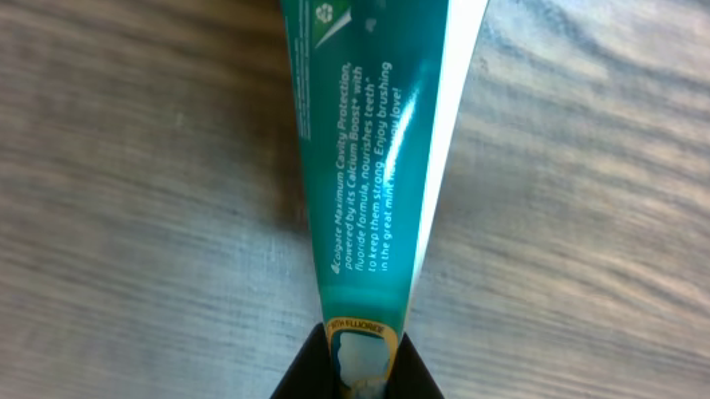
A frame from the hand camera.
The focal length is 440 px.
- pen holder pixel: no pen holder in this image
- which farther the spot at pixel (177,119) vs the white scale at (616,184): white scale not found
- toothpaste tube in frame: yes
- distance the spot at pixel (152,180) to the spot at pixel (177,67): 2.4 centimeters
